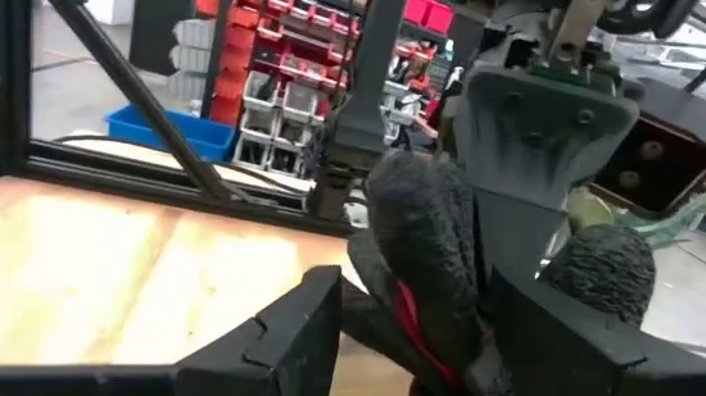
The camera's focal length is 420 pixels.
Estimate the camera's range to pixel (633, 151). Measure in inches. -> 7.1 inches
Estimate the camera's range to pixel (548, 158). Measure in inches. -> 5.7 inches
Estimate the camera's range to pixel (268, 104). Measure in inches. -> 82.1 inches
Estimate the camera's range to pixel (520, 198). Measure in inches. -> 5.4 inches
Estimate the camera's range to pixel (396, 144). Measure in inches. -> 87.9 inches
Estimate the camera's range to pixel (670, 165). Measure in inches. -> 6.9 inches
